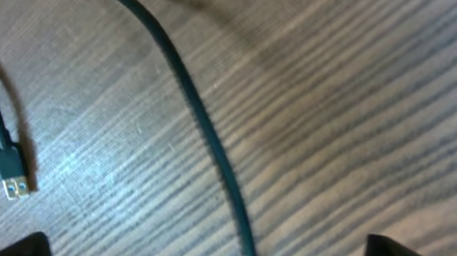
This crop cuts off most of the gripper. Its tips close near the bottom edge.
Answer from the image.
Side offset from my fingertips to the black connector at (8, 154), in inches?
Left 4.5 inches.
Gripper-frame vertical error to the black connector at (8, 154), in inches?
Down 0.8 inches.
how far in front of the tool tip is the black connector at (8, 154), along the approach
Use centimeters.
9.2 centimeters.
